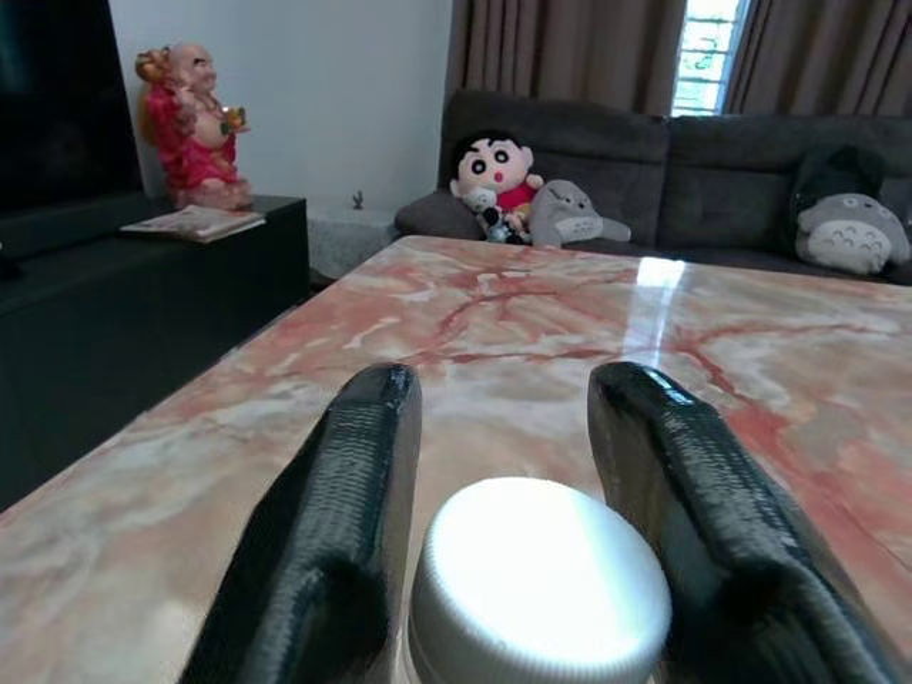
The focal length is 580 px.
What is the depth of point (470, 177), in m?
1.778
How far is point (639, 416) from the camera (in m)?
0.077
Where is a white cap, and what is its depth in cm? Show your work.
Pixel: (539, 587)
Edges: (415, 580), (664, 580)
Apparent span = 664 − 415 = 249 px
Real span ≈ 2.8 cm
Depth = focal length × real span / apparent span = 580 × 2.8 / 249 = 6.5 cm
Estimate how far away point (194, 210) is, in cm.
141.3
